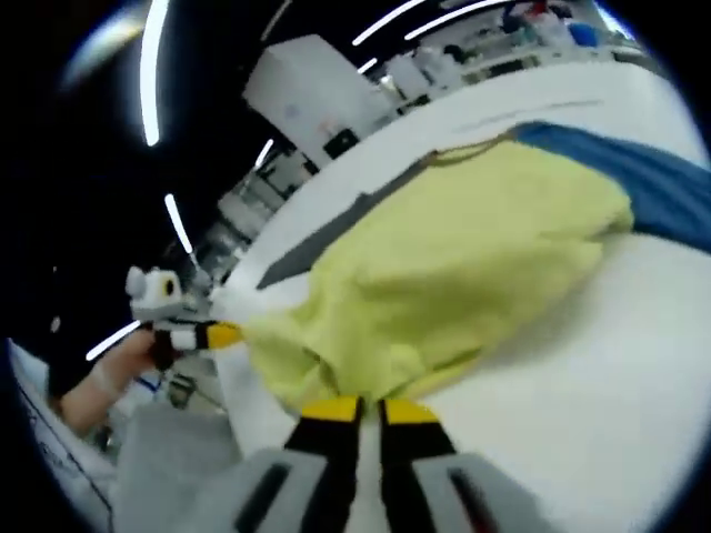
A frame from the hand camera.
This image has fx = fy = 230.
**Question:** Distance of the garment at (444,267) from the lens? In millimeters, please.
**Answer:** 154 millimeters

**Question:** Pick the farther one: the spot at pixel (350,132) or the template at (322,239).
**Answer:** the spot at pixel (350,132)

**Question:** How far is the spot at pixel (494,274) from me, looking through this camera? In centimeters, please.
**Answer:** 12.2 centimeters

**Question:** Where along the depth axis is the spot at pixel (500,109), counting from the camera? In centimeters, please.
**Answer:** 27.9 centimeters

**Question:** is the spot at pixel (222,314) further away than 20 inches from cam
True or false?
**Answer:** true

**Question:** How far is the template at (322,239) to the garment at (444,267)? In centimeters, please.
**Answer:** 28.0 centimeters

